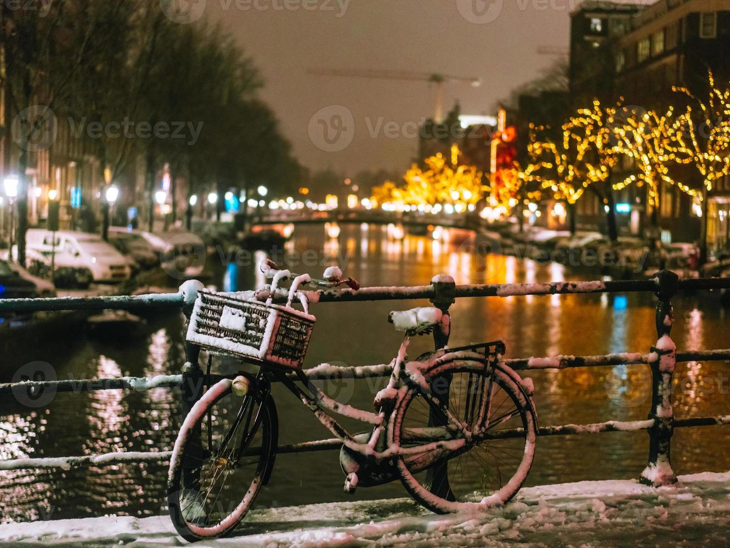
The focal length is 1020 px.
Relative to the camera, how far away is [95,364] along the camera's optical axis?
15.0 meters

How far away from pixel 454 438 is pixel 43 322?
589 inches

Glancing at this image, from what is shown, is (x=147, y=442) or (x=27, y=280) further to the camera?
(x=27, y=280)

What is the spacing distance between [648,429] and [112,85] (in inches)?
1360

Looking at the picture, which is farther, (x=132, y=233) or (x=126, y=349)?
(x=132, y=233)

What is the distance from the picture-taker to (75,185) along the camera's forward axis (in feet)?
200

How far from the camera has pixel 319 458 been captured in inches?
362

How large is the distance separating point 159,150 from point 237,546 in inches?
1992

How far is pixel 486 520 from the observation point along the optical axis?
499 centimetres

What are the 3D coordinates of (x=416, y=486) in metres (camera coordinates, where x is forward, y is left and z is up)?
(4.95, -0.25, -1.03)

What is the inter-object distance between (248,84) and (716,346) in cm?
4556

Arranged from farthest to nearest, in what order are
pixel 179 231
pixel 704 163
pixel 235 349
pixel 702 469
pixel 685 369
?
pixel 179 231 → pixel 704 163 → pixel 685 369 → pixel 702 469 → pixel 235 349

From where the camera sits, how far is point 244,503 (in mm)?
4811

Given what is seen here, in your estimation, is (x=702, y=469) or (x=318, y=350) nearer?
(x=702, y=469)

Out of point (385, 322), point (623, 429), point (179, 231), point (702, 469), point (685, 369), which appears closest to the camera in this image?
point (623, 429)

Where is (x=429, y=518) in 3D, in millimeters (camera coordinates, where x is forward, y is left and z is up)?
(4967, -312, -1186)

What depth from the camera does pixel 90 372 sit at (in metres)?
14.1

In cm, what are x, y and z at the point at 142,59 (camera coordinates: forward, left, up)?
(4001, 868, 836)

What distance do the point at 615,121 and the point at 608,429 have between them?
4610cm

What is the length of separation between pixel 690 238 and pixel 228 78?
29.0 metres

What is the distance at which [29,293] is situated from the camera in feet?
74.8

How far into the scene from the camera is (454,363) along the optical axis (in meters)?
5.02

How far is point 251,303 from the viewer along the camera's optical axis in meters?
4.37
